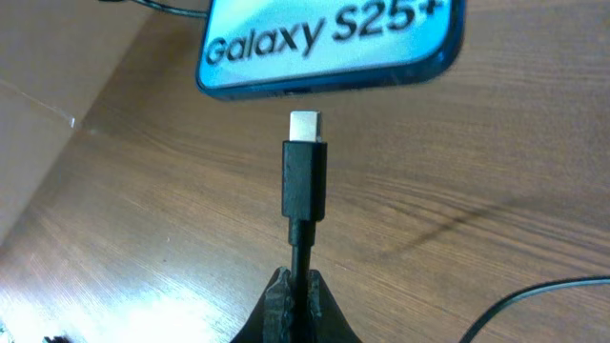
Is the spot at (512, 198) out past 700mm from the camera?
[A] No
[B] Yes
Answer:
A
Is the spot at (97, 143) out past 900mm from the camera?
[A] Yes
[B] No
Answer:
B
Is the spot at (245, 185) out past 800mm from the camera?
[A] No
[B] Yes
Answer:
A
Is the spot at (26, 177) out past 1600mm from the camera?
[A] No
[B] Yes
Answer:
A
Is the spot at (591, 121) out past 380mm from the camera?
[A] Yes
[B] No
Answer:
B
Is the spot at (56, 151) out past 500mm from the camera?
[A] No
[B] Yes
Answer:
B
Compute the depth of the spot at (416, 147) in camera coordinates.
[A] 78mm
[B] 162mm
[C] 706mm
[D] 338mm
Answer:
D
